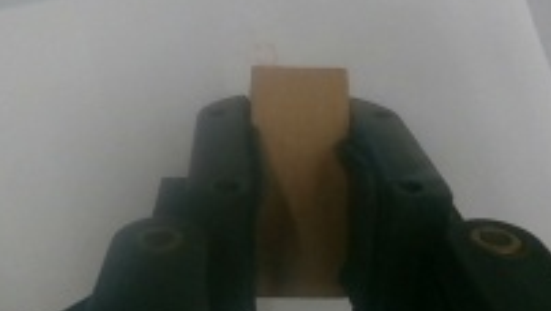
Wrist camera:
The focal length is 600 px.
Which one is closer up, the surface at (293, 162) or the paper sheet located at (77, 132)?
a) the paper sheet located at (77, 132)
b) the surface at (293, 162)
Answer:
b
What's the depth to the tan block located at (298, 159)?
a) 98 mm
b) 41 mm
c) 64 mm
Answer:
a
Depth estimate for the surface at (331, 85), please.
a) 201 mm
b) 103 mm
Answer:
b
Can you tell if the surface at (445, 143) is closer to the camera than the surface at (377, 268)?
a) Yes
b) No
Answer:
b
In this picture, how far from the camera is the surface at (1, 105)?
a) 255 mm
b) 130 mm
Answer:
b
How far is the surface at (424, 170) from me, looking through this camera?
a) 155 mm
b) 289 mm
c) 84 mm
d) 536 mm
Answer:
c
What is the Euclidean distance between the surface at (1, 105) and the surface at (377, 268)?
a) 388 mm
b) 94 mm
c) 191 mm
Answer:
b
